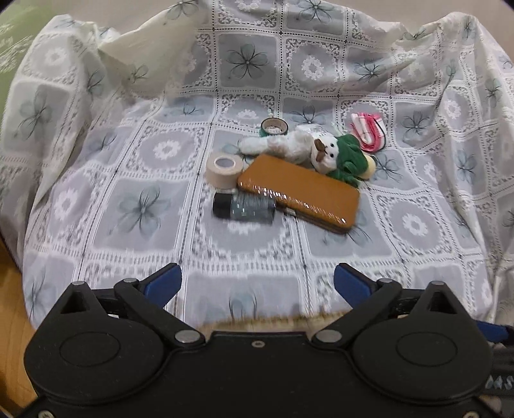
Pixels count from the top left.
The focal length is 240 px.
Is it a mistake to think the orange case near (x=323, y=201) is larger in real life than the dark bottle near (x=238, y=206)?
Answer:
No
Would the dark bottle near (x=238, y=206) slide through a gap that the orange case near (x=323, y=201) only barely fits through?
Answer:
Yes
